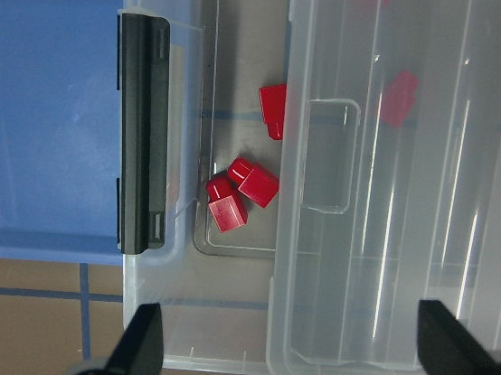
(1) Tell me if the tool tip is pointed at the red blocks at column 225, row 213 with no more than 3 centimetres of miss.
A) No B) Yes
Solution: A)
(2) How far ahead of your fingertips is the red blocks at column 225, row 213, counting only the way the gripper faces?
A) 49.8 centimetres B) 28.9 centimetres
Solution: B)
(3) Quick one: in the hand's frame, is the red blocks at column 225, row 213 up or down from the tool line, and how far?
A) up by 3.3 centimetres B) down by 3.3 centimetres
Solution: B)
